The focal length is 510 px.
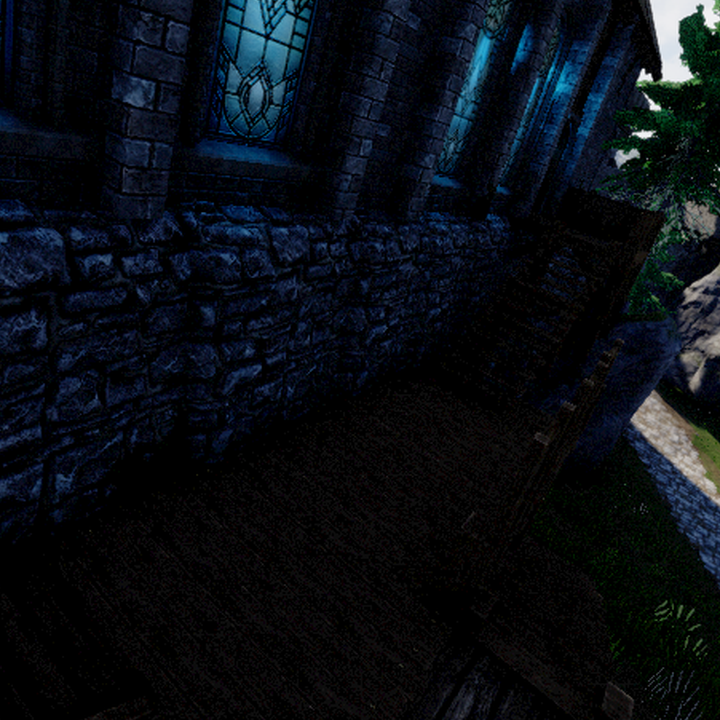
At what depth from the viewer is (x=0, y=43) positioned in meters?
3.62

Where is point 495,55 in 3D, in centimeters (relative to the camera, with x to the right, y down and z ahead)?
(257, -576, 902)

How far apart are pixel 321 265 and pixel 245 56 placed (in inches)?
105

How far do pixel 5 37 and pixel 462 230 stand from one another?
319 inches

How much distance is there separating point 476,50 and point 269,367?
664 cm

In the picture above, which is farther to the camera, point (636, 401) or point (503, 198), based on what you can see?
point (636, 401)

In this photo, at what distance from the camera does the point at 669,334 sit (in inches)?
619

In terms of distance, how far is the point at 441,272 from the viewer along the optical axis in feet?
32.1

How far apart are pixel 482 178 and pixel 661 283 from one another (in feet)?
77.5

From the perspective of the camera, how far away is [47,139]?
395 centimetres

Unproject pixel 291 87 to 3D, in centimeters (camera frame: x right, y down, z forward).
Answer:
(-80, -324, 578)

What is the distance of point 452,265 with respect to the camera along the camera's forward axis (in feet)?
33.3

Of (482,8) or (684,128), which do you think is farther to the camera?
(684,128)

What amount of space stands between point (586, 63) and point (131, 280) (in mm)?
11987

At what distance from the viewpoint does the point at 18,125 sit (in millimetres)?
3804

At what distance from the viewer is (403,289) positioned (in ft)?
29.2

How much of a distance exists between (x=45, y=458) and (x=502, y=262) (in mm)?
10878

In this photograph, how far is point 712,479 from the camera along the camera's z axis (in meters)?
20.7

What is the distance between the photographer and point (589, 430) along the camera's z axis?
56.4ft

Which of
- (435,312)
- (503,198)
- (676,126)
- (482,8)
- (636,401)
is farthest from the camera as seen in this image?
(636,401)

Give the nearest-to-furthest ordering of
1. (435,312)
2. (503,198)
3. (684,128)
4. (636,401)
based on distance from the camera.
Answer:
(435,312) < (503,198) < (684,128) < (636,401)

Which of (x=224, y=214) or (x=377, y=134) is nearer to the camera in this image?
(x=224, y=214)

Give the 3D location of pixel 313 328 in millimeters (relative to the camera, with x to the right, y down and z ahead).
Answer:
(-648, -490, 7344)
